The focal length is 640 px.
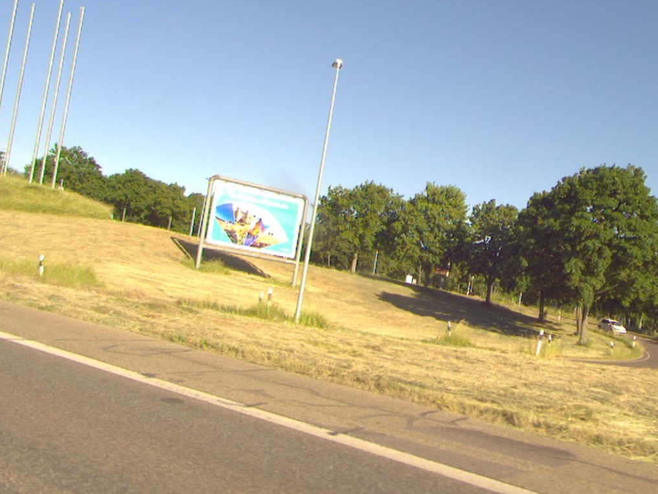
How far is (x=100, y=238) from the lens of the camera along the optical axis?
56.0 meters

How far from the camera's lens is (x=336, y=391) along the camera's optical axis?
867 cm

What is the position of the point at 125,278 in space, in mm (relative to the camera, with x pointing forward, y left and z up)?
(44349, 12807, -2057)

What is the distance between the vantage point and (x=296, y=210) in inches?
2316

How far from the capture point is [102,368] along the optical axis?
8.52 m

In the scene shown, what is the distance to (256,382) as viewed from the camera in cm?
876

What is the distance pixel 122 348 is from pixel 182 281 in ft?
129

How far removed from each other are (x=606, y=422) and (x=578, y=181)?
43.4 metres

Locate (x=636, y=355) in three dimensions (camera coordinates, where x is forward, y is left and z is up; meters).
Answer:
(42.75, -22.05, -7.48)

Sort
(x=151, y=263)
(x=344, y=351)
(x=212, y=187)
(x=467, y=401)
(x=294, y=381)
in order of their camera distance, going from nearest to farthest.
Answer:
(x=467, y=401) < (x=294, y=381) < (x=344, y=351) < (x=151, y=263) < (x=212, y=187)

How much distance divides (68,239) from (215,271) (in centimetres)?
1104

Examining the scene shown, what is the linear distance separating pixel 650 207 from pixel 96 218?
5266 centimetres

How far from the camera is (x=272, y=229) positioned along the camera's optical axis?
58268 mm

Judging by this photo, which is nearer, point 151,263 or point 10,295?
point 10,295

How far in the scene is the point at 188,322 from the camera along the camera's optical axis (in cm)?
1663

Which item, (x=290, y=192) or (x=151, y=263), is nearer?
(x=151, y=263)

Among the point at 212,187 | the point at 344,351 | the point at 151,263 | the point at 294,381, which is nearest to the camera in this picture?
the point at 294,381

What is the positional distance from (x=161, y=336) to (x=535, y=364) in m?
14.5

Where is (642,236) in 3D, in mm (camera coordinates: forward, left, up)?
(43308, -22599, 862)

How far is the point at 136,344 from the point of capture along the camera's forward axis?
1102cm

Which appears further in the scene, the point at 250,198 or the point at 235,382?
the point at 250,198

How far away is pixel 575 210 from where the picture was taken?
46734 mm

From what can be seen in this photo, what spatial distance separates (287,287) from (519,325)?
24948mm
